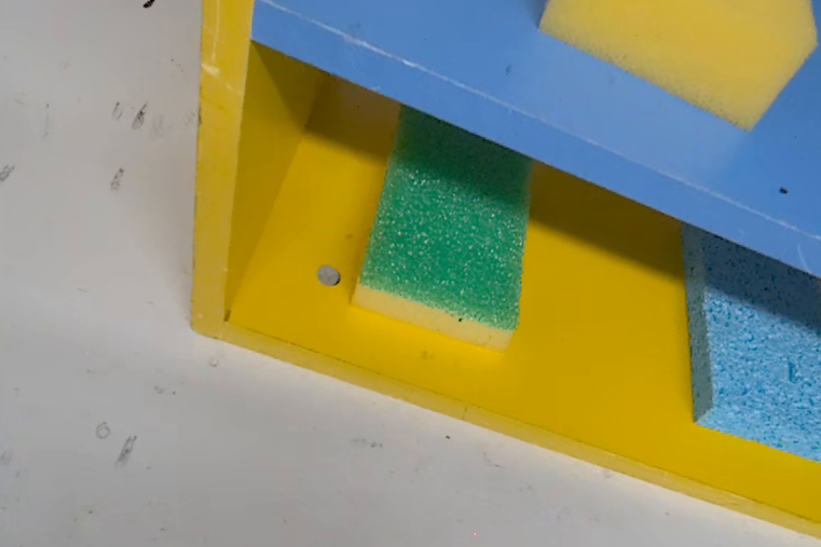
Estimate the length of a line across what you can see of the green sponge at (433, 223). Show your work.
Real size ~ 6.5 cm
Opposite edges: (379, 209), (524, 247)
Size in the image = sqrt((524 - 379)**2 + (247 - 209)**2) = 150 px
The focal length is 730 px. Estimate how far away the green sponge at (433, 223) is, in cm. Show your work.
Depth = focal length * real size / size in the image = 730 * 6.5 / 150 = 31.6 cm
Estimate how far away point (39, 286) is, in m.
0.27
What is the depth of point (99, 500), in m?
0.24
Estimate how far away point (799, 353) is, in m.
0.36
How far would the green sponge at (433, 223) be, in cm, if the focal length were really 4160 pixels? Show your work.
Depth = focal length * real size / size in the image = 4160 * 6.5 / 150 = 180.3 cm
